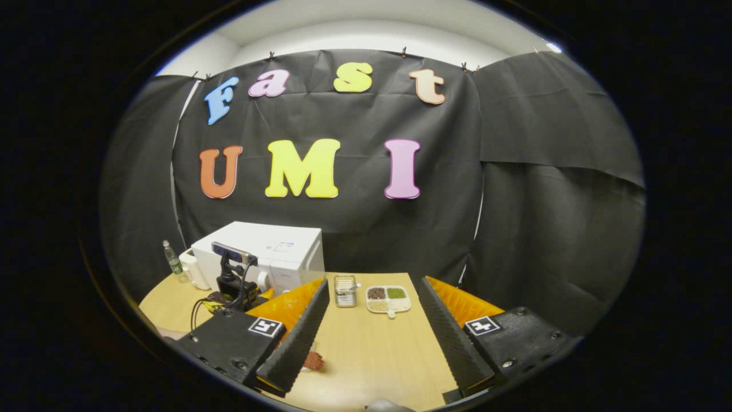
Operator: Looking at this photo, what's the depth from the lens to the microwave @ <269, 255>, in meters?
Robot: 0.44 meters
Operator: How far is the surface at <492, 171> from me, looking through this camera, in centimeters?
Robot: 74 centimeters
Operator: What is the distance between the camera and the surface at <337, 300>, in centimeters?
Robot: 54 centimeters
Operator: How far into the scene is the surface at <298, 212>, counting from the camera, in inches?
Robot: 33 inches
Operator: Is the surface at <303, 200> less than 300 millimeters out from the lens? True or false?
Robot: false
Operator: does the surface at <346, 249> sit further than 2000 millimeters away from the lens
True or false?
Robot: false
